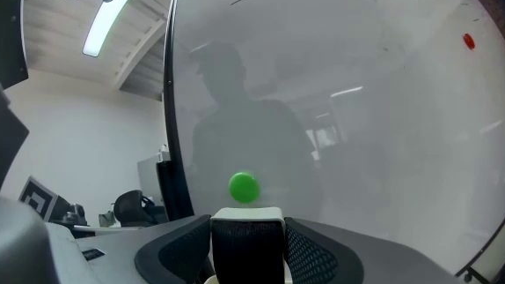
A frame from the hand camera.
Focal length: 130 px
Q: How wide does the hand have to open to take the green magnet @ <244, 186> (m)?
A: Close to 0.031 m.
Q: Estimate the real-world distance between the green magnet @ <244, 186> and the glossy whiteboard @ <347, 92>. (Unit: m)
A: Roughly 0.140 m in a straight line.
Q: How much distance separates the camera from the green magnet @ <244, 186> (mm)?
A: Somewhere near 132 mm.
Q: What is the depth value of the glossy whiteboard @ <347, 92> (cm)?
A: About 10.6 cm.
